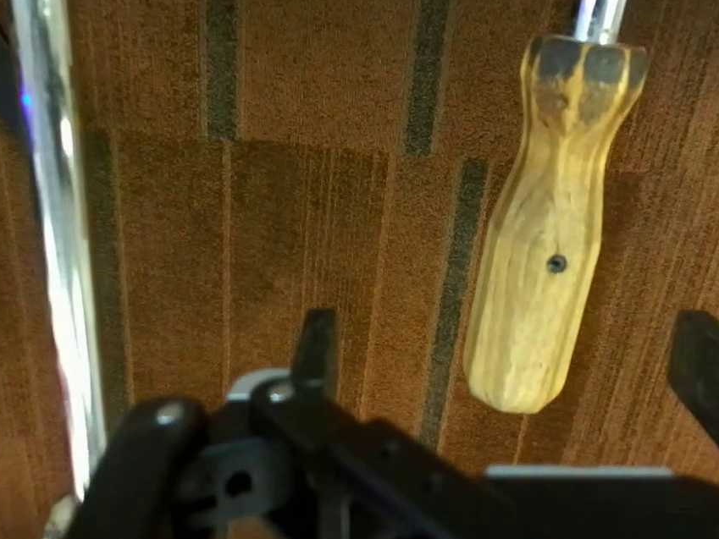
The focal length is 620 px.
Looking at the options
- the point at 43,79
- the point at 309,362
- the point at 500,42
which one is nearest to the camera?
the point at 309,362

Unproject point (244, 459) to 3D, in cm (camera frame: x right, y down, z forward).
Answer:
(-2.1, 3.4, 11.4)

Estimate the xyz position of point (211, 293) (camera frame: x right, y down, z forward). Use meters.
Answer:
(-0.264, 0.042, 1.122)

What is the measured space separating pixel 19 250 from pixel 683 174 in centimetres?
115.2

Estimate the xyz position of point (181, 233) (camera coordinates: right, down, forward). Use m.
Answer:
(-0.302, -0.062, 1.071)

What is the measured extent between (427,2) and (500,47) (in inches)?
5.40

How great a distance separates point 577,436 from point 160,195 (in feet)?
3.221

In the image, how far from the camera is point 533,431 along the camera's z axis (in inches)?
51.98

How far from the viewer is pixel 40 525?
131.8 cm

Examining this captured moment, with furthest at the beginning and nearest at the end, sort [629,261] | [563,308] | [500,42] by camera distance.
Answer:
[629,261] > [500,42] > [563,308]

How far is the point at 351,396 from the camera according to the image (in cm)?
124.6

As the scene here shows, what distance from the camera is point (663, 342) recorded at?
1.239 meters

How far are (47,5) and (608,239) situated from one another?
1112mm

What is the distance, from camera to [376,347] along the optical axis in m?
1.203

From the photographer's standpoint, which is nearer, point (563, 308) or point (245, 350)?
point (563, 308)

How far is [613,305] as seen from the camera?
1.193 metres

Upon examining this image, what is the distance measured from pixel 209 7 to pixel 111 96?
0.206 meters

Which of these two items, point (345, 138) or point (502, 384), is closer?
point (502, 384)

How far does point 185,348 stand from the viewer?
3.817 ft

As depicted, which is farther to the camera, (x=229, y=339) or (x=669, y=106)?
(x=229, y=339)

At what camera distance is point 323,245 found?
1.103m

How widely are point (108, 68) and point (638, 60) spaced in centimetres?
94.8

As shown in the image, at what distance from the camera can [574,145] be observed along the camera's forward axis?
0.560 feet
